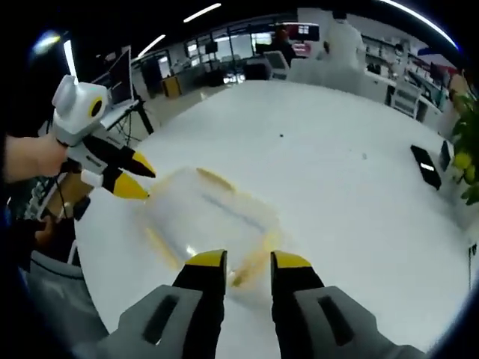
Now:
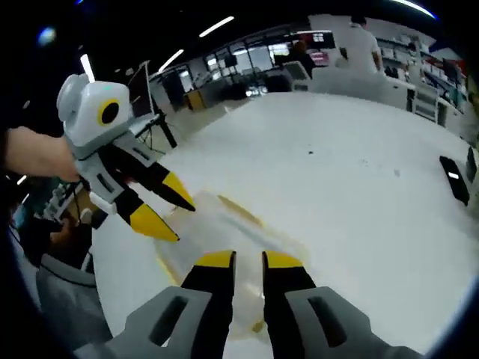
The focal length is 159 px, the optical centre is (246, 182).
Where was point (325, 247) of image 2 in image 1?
[298, 215]
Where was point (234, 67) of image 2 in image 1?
[214, 54]
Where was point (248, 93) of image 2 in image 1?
[225, 80]
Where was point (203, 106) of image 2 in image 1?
[179, 93]
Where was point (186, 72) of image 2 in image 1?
[165, 58]
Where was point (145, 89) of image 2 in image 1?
[127, 75]
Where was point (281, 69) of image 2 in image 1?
[261, 57]
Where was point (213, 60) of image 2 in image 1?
[194, 46]
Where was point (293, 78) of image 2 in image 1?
[273, 67]
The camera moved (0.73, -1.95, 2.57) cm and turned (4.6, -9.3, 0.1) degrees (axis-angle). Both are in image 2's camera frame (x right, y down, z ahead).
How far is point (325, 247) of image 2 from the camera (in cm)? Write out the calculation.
Same point in image 1: (298, 215)
Lens distortion: too large to triangulate
Estimated depth ≈ 17.8 cm
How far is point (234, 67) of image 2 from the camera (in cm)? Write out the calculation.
Same point in image 1: (214, 54)
Lens distortion: too large to triangulate
Estimated depth ≈ 380.0 cm
